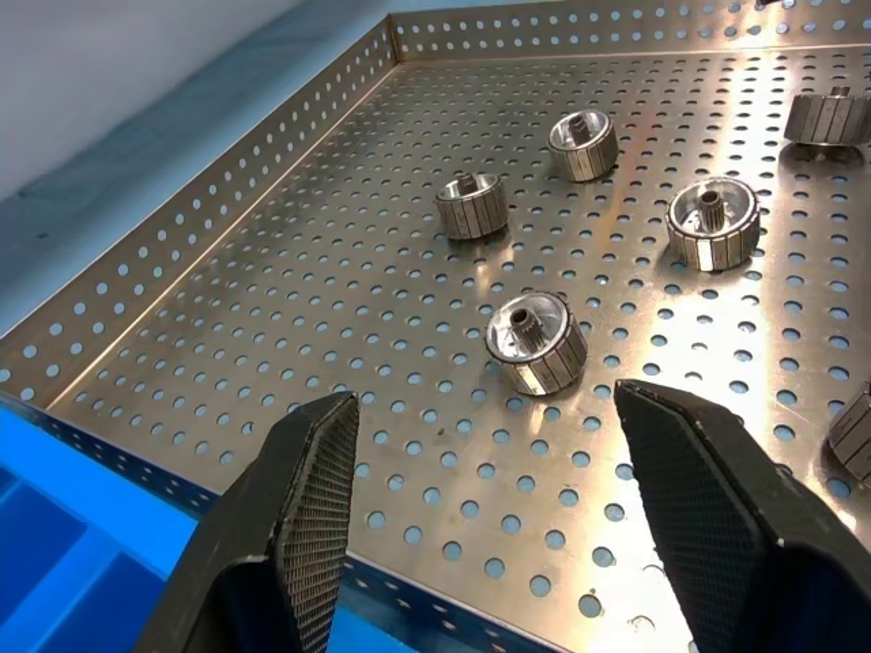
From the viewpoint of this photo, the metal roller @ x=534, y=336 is 23.0 centimetres away.
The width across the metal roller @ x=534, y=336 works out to 3.7 centimetres.
